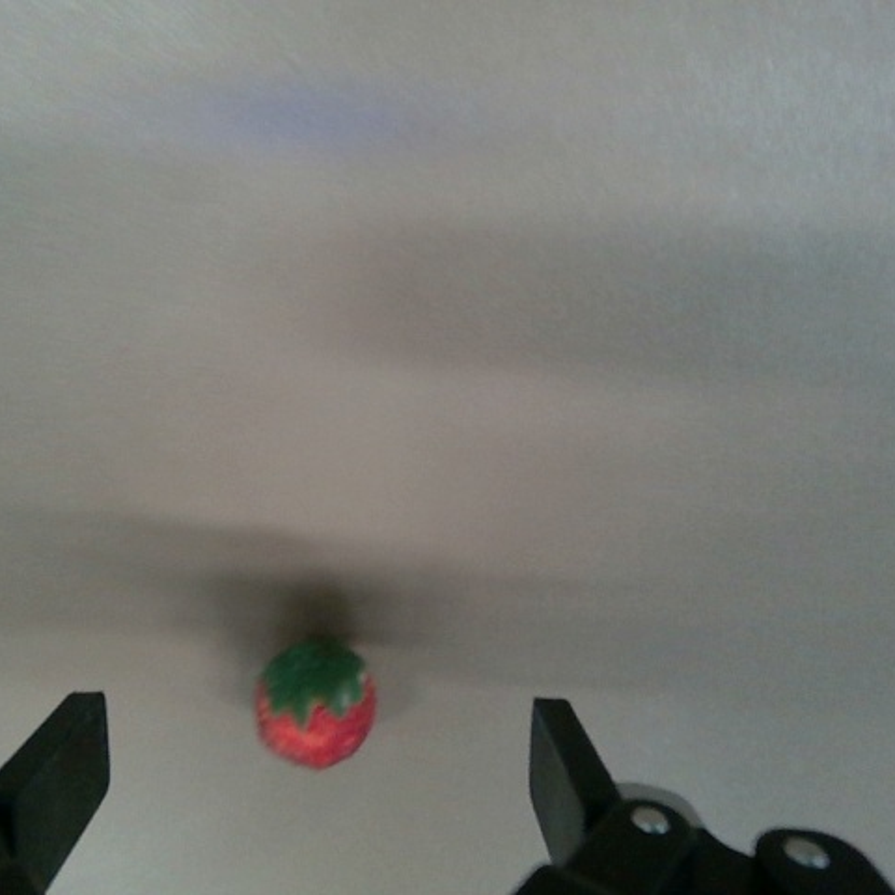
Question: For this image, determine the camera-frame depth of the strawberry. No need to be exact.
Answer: 0.18 metres.

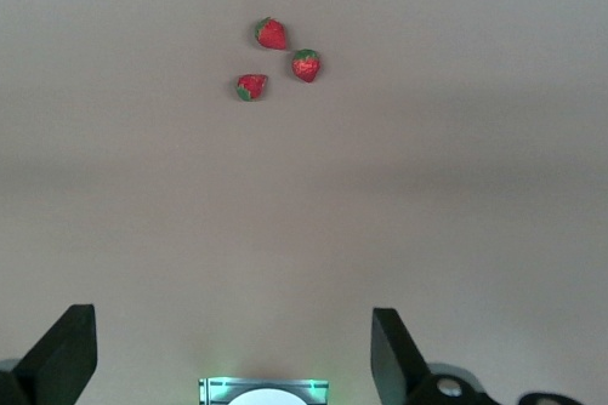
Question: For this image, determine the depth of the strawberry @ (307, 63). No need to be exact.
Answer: 0.52 metres.

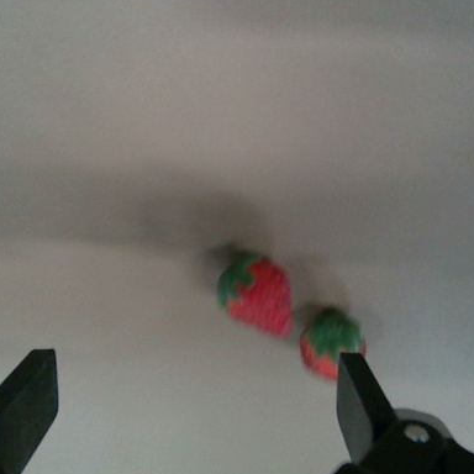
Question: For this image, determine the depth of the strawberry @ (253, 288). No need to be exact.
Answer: 0.20 metres.

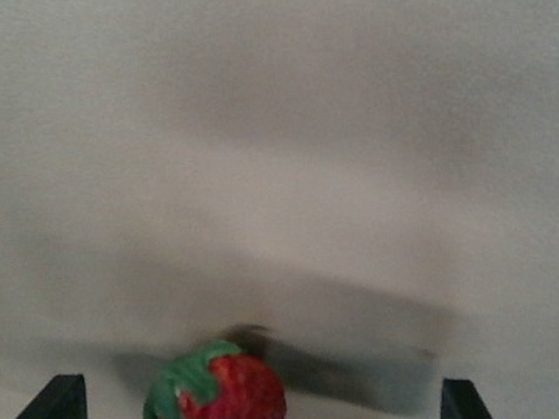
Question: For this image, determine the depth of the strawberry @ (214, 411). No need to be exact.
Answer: 0.13 metres.

